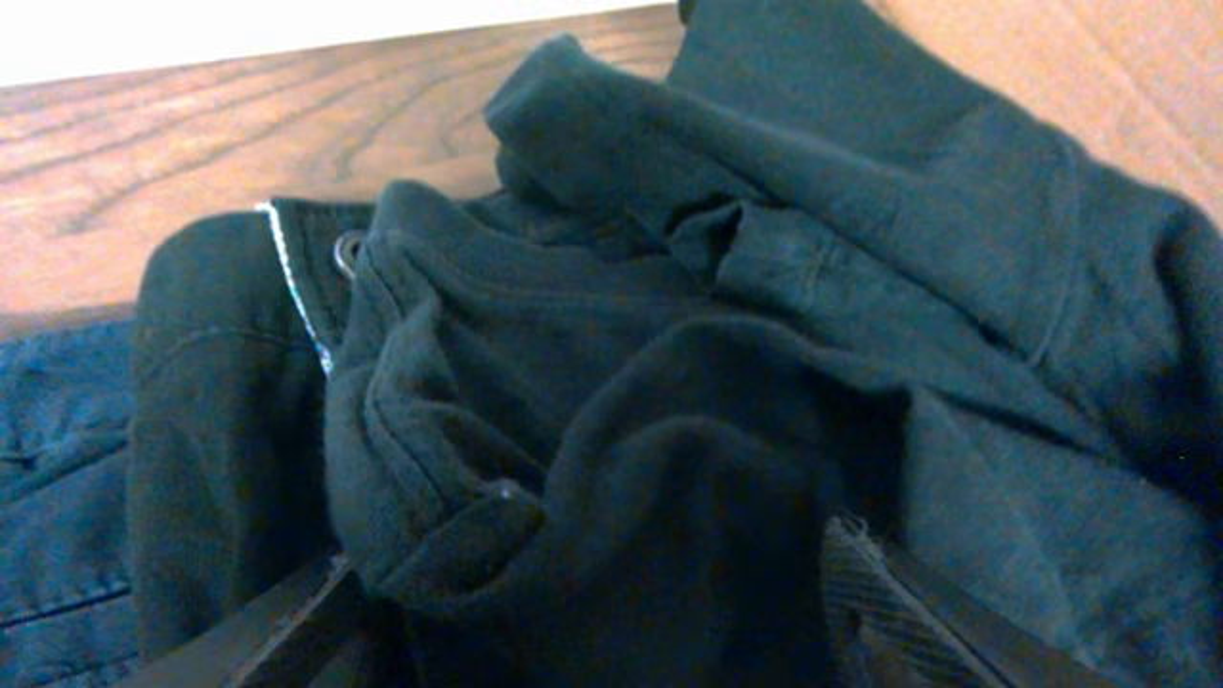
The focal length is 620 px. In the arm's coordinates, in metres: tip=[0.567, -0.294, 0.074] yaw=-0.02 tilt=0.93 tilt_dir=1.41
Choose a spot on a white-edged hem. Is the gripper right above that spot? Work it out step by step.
White-edged hem: at (297, 285)
Where the gripper would land: (604, 569)
Error right in the picture: about -0.057 m
Error up in the picture: about 0.048 m
Picture right, in the arm's axes = (cos(yaw), sin(yaw)) = (cos(-0.02), sin(-0.02)) = (1.000, -0.020)
Picture up, in the arm's axes = (-sin(yaw), cos(yaw)) = (0.020, 1.000)
Move = error right * picture right + error up * picture up = -0.057 * (1.000, -0.020) + 0.048 * (0.020, 1.000) = (-0.056, 0.049) m
Target = tip + move = (0.567, -0.294) + (-0.056, 0.049) = (0.511, -0.245) m
Length of the move = sqrt((-0.056)^2 + 0.049^2) = 0.074 m
Lined up (within 0.02 m)? 0.074 >= 0.02, so no
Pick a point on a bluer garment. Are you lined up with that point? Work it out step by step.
Bluer garment: at (58, 478)
Where the gripper would land: (604, 569)
Error right in the picture: about -0.102 m
Error up in the picture: about 0.018 m
Picture right, in the arm's axes = (cos(yaw), sin(yaw)) = (cos(-0.02), sin(-0.02)) = (1.000, -0.020)
Picture up, in the arm's axes = (-sin(yaw), cos(yaw)) = (0.020, 1.000)
Move = error right * picture right + error up * picture up = -0.102 * (1.000, -0.020) + 0.018 * (0.020, 1.000) = (-0.102, 0.020) m
Target = tip + move = (0.567, -0.294) + (-0.102, 0.020) = (0.465, -0.274) m
Length of the move = sqrt((-0.102)^2 + 0.020^2) = 0.104 m
Lined up (within 0.02 m)? 0.104 >= 0.02, so no
